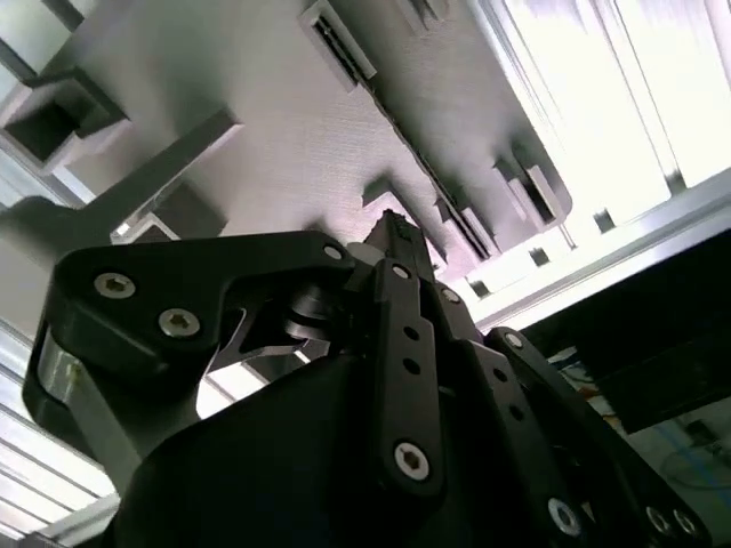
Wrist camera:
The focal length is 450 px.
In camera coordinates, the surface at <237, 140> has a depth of 8.9 inches.
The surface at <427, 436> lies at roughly 2.8 inches from the camera.
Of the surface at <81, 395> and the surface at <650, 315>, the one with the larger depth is the surface at <650, 315>.
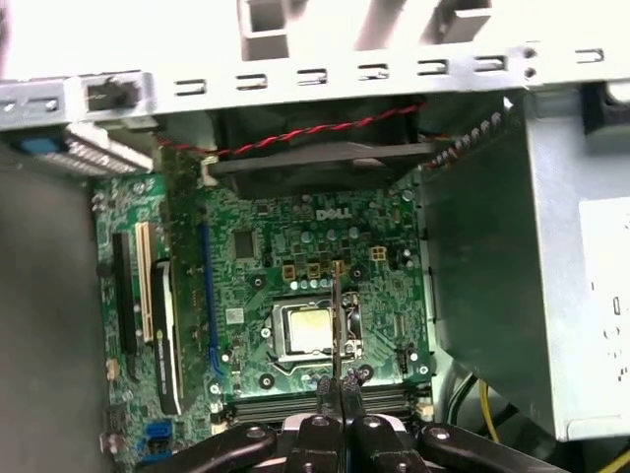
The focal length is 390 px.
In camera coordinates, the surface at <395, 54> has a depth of 5.5 inches.
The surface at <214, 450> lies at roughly 3.6 inches from the camera.
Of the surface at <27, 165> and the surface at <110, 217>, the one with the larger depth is the surface at <110, 217>.
